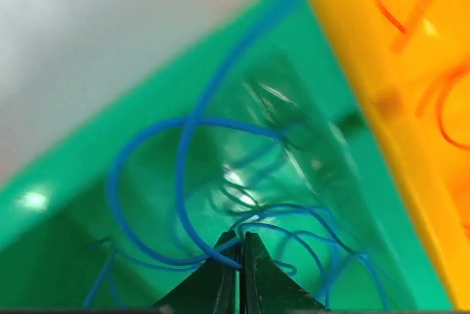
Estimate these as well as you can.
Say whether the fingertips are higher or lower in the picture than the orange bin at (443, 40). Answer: Lower
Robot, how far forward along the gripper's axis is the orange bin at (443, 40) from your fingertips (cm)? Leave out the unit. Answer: 7.4
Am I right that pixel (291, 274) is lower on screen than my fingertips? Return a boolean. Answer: True
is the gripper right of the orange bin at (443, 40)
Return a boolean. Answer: False
